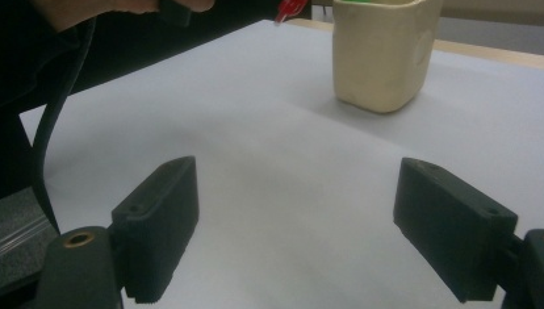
What's the distance to the cup at (385, 49) from the camera position (inches)? A rough figure will do. Format: JSON

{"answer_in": 10}

is the surface at (460, 19) closer than 30 in to the camera
Format: JSON

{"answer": false}

Which is closer: the surface at (292, 217), the surface at (325, 129)? Format: JSON

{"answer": "surface at (292, 217)"}

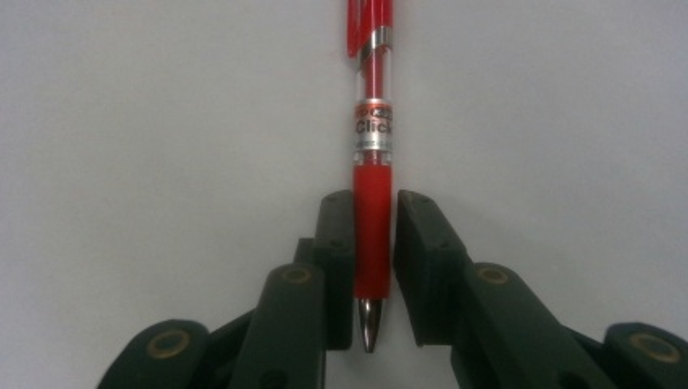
What's the distance to the pen at (374, 154) from the camera position (inches)? A rough figure will do. Format: JSON

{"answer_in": 3}

is the desk at (164, 106) closer than 2.4 in to the camera
Format: JSON

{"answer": false}

Which is closer: the surface at (471, 62), the surface at (378, 128)? Format: JSON

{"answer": "surface at (378, 128)"}

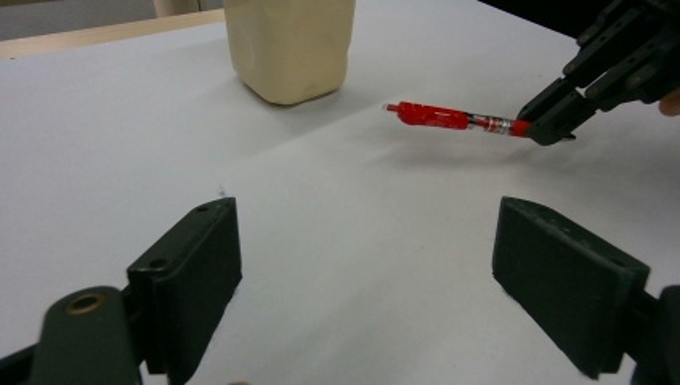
What's the distance to the pen at (449, 119) from the camera position (inches)? A rough figure will do. Format: JSON

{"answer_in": 10}

is the cup at (291, 48) closer than 23 in to the camera
Format: JSON

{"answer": true}

Which is closer: the surface at (230, 143), the surface at (308, 320)? Format: JSON

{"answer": "surface at (308, 320)"}

